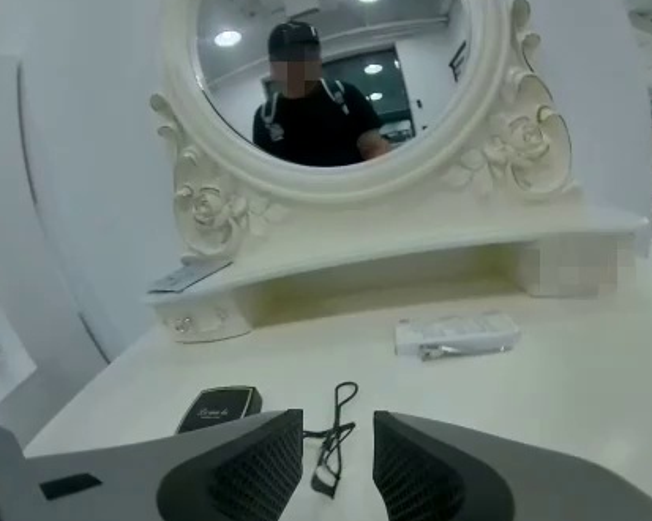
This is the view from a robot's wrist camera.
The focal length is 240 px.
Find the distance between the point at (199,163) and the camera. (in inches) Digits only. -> 14.5
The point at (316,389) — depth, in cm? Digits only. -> 19.6
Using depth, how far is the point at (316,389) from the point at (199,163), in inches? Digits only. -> 15.1
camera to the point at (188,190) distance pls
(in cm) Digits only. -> 39.2
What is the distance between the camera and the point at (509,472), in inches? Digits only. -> 1.5
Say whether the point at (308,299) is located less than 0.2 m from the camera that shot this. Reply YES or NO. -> NO
